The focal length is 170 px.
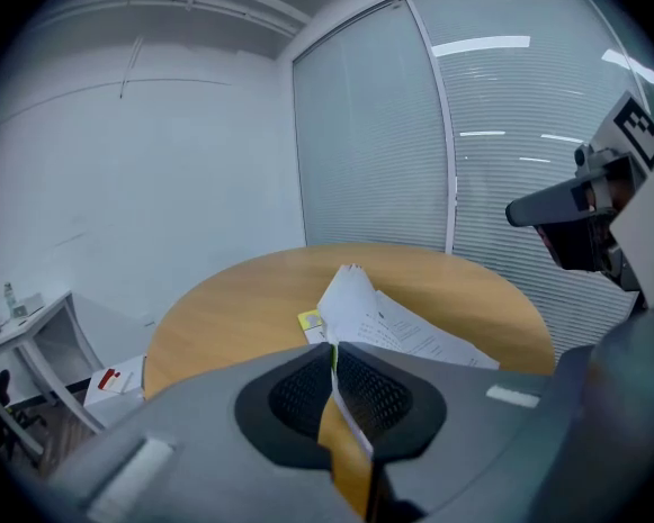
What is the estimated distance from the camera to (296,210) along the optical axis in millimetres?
1421

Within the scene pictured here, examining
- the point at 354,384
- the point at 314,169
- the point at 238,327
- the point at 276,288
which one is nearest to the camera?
the point at 354,384

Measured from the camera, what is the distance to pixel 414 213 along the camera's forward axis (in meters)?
0.793

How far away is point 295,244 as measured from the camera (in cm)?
152.4

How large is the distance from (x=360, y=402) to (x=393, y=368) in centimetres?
3.0

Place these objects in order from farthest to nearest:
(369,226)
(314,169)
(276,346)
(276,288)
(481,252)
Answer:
(314,169) > (369,226) > (481,252) > (276,288) > (276,346)

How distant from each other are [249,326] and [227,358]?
81mm

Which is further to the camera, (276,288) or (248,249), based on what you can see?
(248,249)

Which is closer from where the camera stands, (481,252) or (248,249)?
(481,252)

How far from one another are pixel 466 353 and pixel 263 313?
36.6 cm

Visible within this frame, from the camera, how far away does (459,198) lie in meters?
0.623

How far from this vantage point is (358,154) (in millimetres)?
914

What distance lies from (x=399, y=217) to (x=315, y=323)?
2.595 feet

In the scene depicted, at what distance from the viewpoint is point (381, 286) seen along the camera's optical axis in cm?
42.5

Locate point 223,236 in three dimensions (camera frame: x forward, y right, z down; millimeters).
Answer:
(1190, -796, -189)

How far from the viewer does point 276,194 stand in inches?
53.75

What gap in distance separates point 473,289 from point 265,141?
5.449ft

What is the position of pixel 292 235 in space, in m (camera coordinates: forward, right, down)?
(1.506, -0.315, -0.234)

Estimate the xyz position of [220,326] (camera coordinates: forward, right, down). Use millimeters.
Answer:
(300, -216, 132)

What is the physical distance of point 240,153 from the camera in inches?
45.03

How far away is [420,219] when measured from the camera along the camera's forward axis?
782 millimetres

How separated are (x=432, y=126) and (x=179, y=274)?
1811 millimetres

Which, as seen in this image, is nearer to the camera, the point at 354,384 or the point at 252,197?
the point at 354,384
